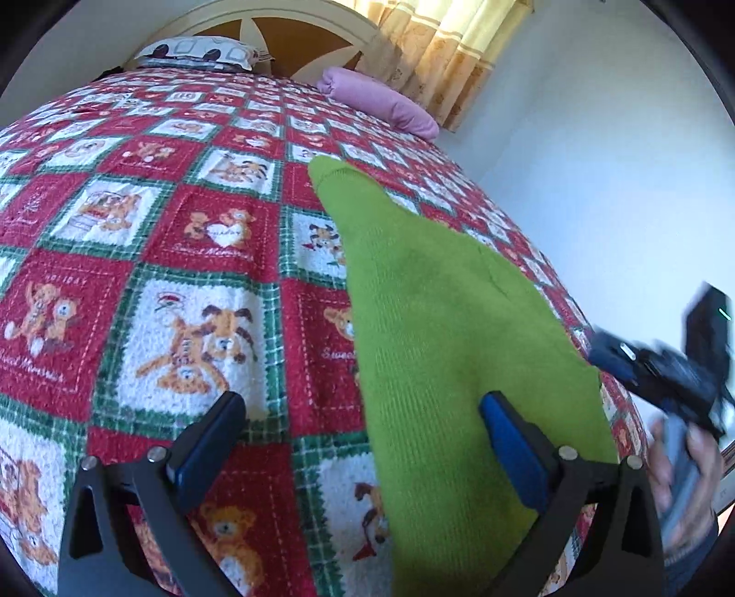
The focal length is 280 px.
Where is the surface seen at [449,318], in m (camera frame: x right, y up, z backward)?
(0.046, -0.002, -0.135)

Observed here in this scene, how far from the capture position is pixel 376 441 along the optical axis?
105mm

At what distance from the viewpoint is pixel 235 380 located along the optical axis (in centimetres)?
11.6

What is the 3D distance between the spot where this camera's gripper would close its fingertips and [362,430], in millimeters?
23

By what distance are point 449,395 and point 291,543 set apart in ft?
0.292

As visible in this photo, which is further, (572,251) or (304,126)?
(572,251)

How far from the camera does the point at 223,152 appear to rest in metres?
0.237

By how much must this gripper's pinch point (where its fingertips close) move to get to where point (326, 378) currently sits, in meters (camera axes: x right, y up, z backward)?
(-0.016, 0.001, -0.009)

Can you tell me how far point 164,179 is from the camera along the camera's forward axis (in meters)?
0.172

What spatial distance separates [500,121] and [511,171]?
0.392m

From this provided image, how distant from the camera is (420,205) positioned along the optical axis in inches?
14.37

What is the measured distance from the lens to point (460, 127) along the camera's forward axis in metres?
1.492

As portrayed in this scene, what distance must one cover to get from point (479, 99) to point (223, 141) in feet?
6.185

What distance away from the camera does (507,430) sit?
0.286ft

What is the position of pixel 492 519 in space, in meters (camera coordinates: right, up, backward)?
(0.054, -0.083, -0.080)

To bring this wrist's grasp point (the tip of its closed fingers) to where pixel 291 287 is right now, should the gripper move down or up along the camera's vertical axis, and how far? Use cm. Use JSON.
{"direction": "up", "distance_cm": 5.0}

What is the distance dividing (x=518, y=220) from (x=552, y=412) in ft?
6.061

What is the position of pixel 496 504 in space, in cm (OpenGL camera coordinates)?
(5.6, -7.7, -8.4)

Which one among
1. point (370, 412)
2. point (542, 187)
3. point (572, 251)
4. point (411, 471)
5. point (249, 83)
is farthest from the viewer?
point (542, 187)

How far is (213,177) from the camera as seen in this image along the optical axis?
203mm

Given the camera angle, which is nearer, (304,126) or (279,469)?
(279,469)

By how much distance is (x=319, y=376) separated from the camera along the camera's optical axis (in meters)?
0.139

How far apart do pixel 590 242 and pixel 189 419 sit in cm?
169.3

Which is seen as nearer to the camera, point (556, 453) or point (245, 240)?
point (556, 453)

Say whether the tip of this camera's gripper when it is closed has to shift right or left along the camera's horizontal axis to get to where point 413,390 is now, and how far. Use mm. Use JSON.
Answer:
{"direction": "right", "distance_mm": 22}

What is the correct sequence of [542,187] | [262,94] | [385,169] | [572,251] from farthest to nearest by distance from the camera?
[542,187] → [572,251] → [262,94] → [385,169]

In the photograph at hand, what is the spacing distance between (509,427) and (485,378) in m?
0.039
